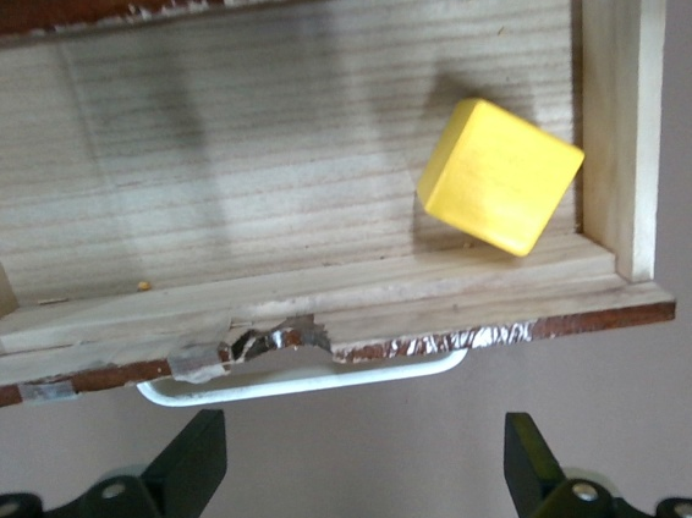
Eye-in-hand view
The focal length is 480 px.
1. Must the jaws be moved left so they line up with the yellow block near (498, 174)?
No.
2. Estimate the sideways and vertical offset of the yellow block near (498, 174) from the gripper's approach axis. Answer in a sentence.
Move the gripper 5.1 centimetres to the right and 9.3 centimetres up.
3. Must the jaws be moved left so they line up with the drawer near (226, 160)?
Yes.
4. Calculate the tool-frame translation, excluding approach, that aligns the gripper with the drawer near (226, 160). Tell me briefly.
Go 7.2 centimetres to the left and 10.4 centimetres up.
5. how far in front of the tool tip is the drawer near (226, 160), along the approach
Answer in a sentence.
The drawer near (226, 160) lies ahead of the gripper tips, along the gripper axis, by 7.5 centimetres.
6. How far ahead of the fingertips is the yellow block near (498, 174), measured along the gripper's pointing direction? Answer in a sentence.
Moving straight along its axis, the tool tip reaches the level of the yellow block near (498, 174) after 3.1 centimetres.
